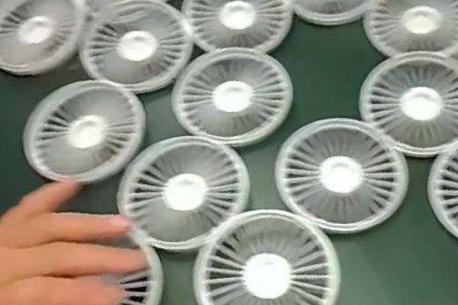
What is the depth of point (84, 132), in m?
0.39
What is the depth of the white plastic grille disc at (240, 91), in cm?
41.1
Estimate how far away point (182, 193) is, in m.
0.36
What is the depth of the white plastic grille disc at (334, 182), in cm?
36.6
